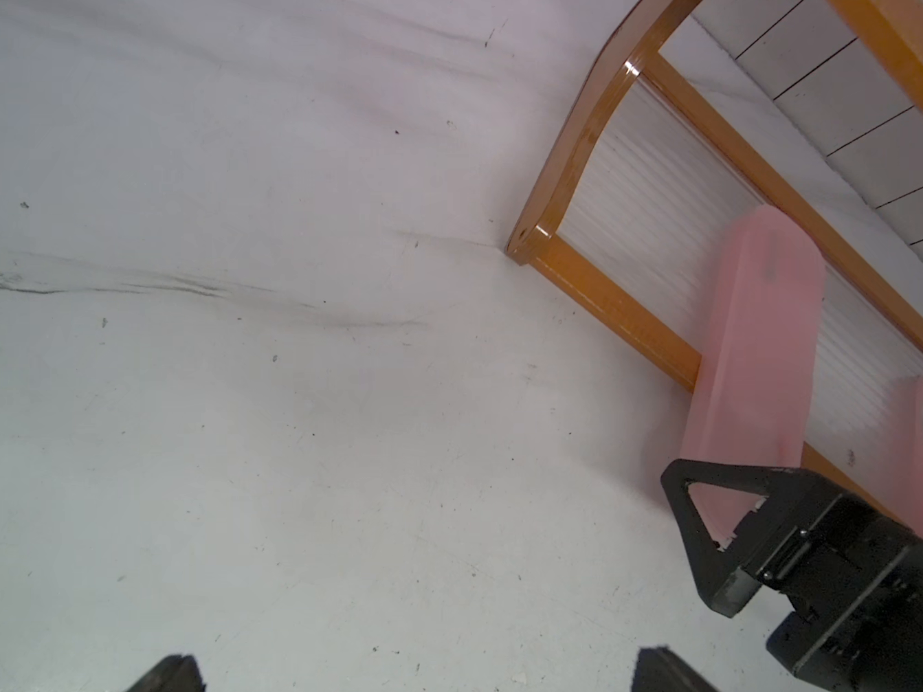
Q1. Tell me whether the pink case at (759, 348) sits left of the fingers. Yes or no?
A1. no

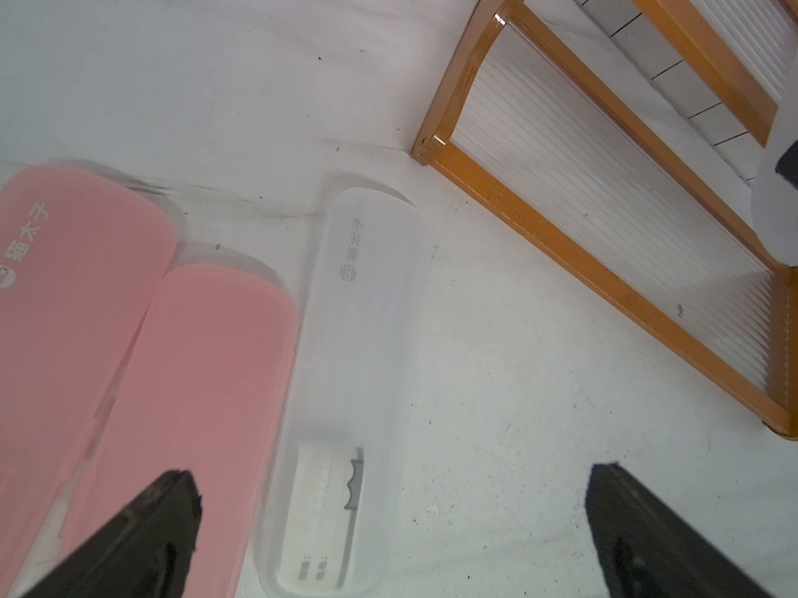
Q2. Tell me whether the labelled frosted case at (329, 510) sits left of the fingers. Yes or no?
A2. yes

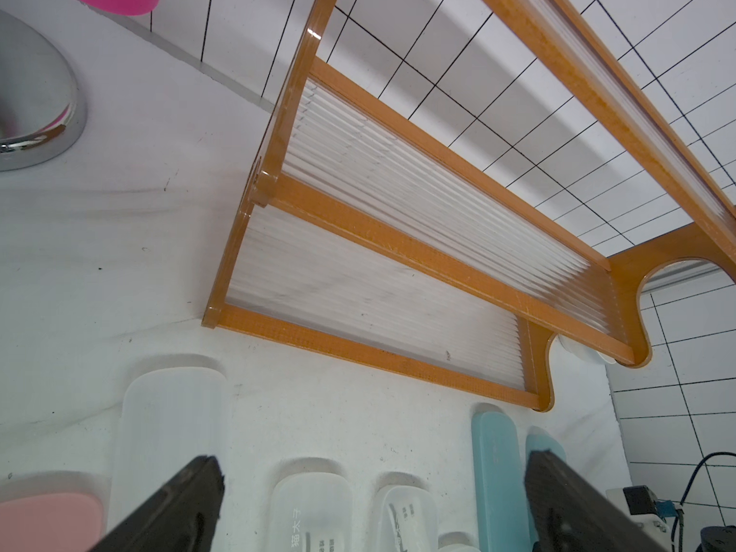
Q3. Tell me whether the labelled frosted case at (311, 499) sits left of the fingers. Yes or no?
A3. yes

